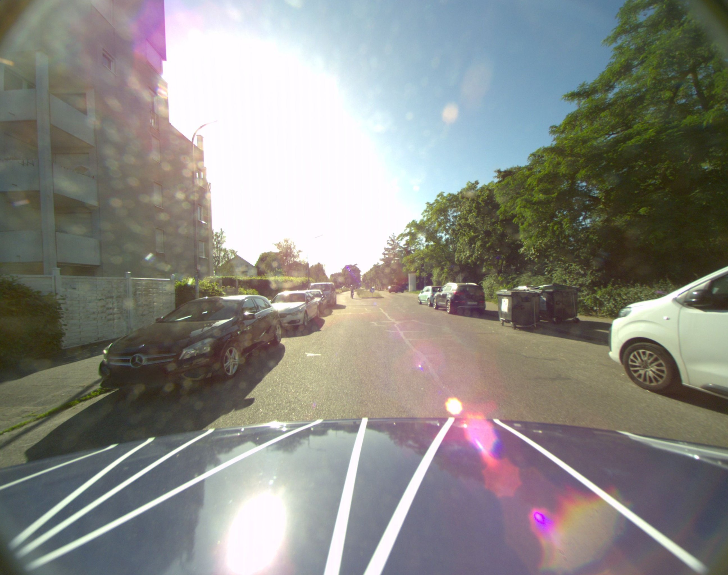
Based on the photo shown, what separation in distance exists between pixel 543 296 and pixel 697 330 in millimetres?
5753

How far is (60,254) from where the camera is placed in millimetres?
10228

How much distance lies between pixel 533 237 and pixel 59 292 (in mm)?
15800

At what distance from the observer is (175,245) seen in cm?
1650

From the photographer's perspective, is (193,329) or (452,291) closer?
(193,329)

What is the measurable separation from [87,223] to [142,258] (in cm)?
262

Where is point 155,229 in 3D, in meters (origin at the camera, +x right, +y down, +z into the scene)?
(-12.27, -3.57, 14.95)

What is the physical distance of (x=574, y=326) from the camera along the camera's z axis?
888 centimetres

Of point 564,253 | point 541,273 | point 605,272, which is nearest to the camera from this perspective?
point 605,272

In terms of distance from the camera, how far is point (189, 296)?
10.4 metres

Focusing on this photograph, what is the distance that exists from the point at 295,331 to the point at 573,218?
1093 cm

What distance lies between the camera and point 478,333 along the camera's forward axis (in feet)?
28.3

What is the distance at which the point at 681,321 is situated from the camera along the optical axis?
319cm

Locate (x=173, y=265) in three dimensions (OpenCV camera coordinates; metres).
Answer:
(-12.24, -1.59, 16.30)

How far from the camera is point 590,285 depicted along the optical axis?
10.1 metres

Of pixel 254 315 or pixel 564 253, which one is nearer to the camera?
pixel 254 315

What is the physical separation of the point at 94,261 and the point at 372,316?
12.9 metres

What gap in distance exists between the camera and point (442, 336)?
26.4 feet

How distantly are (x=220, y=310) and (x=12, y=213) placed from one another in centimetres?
1279

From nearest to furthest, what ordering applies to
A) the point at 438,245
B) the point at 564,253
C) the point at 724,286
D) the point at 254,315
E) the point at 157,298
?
1. the point at 724,286
2. the point at 254,315
3. the point at 157,298
4. the point at 564,253
5. the point at 438,245

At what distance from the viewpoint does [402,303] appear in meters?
21.2

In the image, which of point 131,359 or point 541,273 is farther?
point 541,273

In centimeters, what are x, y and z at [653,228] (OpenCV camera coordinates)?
(836, -181, 743)
